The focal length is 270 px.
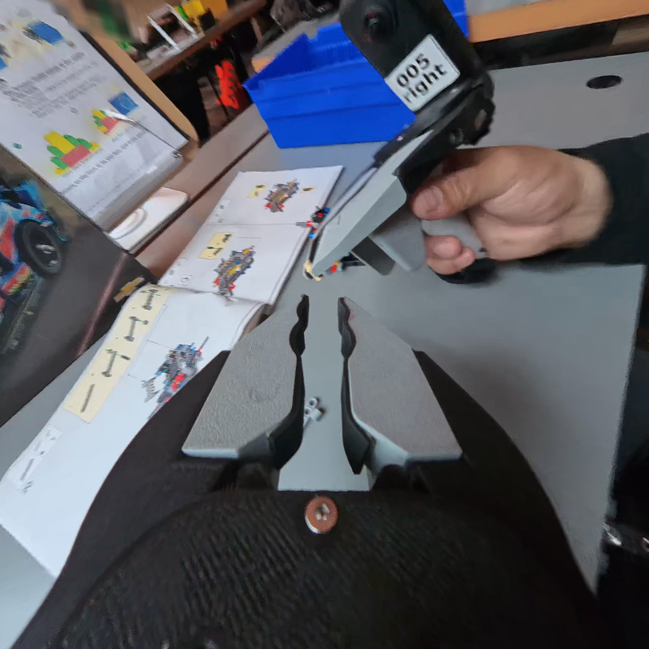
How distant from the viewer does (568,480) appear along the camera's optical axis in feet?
0.521

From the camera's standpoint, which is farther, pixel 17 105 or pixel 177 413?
pixel 17 105

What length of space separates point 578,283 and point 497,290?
0.058 m

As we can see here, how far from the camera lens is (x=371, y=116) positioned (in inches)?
15.58

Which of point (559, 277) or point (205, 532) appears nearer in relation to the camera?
point (205, 532)

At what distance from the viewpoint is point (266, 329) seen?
0.105 meters

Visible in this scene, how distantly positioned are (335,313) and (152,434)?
21.3 cm

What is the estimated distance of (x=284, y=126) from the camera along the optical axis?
46.5cm

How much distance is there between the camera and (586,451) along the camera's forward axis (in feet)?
0.536

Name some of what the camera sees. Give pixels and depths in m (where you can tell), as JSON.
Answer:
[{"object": "partly built model", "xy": [318, 215]}, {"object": "open instruction booklet", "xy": [245, 239], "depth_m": 0.371}, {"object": "table", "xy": [491, 351], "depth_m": 0.210}, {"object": "blue bin", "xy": [326, 101], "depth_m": 0.400}]

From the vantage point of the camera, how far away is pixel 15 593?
21.0cm

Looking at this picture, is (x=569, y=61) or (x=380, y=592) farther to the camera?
(x=569, y=61)

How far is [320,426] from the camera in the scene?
0.215m

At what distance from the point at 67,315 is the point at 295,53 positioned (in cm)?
57.5

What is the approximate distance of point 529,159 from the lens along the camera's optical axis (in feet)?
0.537

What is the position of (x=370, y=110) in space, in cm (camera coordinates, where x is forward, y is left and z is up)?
(38.9, -6.6, 30.5)

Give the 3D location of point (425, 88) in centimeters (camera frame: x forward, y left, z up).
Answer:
(18.6, -6.9, 16.1)

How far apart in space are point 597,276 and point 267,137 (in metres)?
0.586
